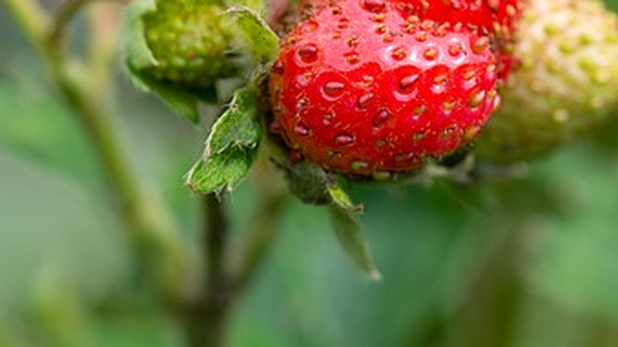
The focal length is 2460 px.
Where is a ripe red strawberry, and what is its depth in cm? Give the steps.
Pixel: (380, 86)
Edges: (270, 90), (494, 83)
Span in pixels = sqrt((494 - 270)^2 + (90 - 83)^2) = 224 px
Physical span ≈ 1.9 cm
Depth = focal length * physical span / span in pixels = 2460 * 1.9 / 224 = 20.9 cm
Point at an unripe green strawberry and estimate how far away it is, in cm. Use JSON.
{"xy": [558, 73], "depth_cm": 23.0}
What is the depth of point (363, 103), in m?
0.212
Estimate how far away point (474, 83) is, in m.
0.214
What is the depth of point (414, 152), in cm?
21.4
